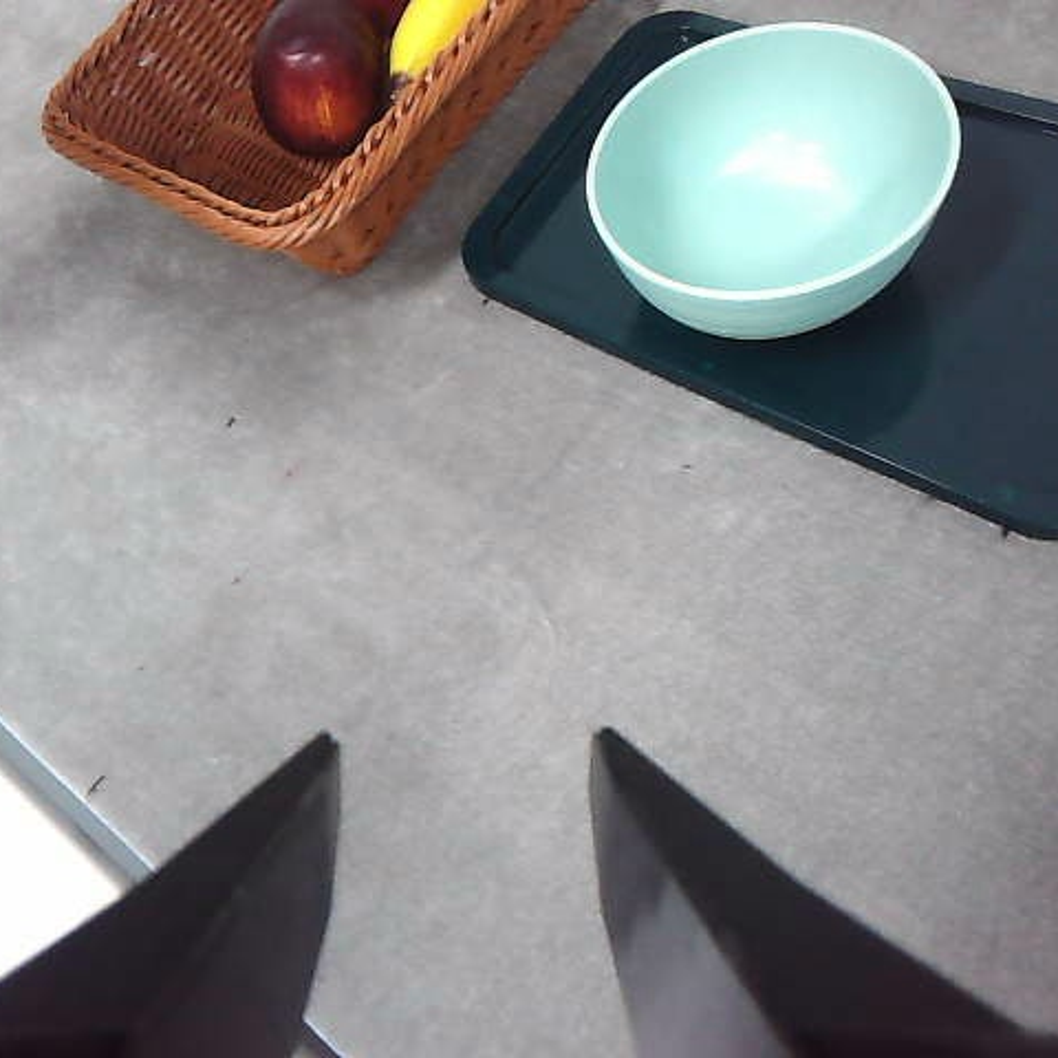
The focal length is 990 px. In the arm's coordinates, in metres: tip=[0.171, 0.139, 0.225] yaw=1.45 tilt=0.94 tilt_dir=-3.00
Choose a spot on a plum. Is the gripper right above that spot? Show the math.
Plum: at (316, 73)
Where the gripper would land: (689, 961)
Error right in the image: about -0.110 m
Error up in the image: about 0.342 m
Image right, in the arm's axes = (cos(yaw), sin(yaw)) = (cos(1.45), sin(1.45)) = (0.121, 0.993)
Image up, in the arm's axes = (-sin(yaw), cos(yaw)) = (-0.993, 0.121)
Move = error right * image right + error up * image up = -0.110 * (0.121, 0.993) + 0.342 * (-0.993, 0.121) = (-0.353, -0.068) m
Goal = tip + move = (0.171, 0.139) + (-0.353, -0.068) = (-0.182, 0.071) m
Length of the move = sqrt((-0.353)^2 + (-0.068)^2) = 0.359 m
Lined up (within 0.02 m)? 0.359 >= 0.02, so no
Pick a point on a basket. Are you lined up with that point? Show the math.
Basket: at (292, 210)
Where the gripper would land: (689, 961)
Error right in the image: about -0.113 m
Error up in the image: about 0.262 m
Image right, in the arm's axes = (cos(yaw), sin(yaw)) = (cos(1.45), sin(1.45)) = (0.121, 0.993)
Image up, in the arm's axes = (-sin(yaw), cos(yaw)) = (-0.993, 0.121)
Move = error right * image right + error up * image up = -0.113 * (0.121, 0.993) + 0.262 * (-0.993, 0.121) = (-0.274, -0.081) m
Goal = tip + move = (0.171, 0.139) + (-0.274, -0.081) = (-0.103, 0.058) m
Length of the move = sqrt((-0.274)^2 + (-0.081)^2) = 0.286 m
Lined up (within 0.02 m)? 0.286 >= 0.02, so no
